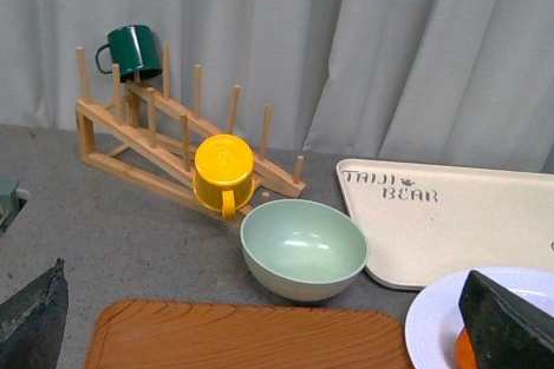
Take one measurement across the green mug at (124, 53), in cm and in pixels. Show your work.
Physical size ≈ 10.5 cm
Endpoints: (94, 56), (159, 50)
Size in the image = √((159 − 94)² + (56 − 50)²) = 65 px
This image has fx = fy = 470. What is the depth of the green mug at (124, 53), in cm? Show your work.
Distance from the camera = focal length × physical size / size in the image = 470 × 10.5 / 65 = 75.9 cm
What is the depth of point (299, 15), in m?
0.659
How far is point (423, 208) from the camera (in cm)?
67.2
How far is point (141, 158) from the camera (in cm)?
73.4
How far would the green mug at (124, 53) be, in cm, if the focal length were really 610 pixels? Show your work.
Distance from the camera = focal length × physical size / size in the image = 610 × 10.5 / 65 = 98.5 cm
